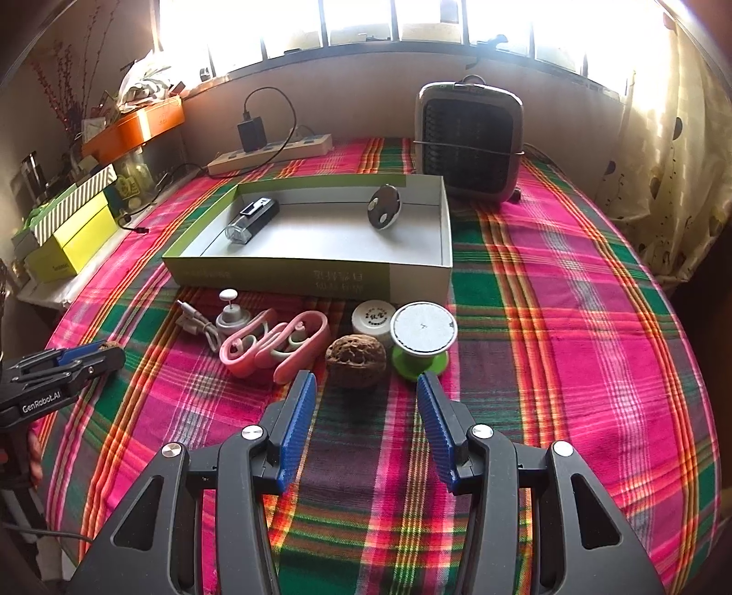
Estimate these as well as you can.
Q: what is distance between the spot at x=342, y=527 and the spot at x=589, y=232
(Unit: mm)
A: Estimated: 359 mm.
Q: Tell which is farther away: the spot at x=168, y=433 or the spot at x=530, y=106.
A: The farther one is the spot at x=530, y=106.
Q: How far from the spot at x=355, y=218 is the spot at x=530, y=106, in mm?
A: Estimated: 483 mm.
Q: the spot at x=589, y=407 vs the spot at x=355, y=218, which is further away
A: The spot at x=355, y=218.
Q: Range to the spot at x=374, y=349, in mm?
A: Looks like 141 mm.
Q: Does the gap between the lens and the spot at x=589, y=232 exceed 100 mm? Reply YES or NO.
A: YES.
